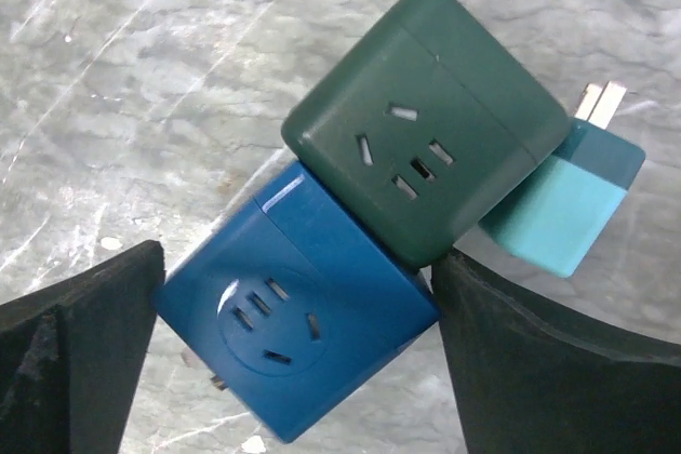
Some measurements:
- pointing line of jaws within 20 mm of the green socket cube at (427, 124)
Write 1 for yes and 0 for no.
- 0
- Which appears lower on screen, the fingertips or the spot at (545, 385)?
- the spot at (545, 385)
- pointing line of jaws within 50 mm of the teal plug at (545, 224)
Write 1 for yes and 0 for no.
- 0
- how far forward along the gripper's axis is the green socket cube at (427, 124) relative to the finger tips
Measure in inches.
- 0.3 in
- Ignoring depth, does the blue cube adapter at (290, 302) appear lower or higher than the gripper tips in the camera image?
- lower
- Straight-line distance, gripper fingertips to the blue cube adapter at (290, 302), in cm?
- 2.6 cm
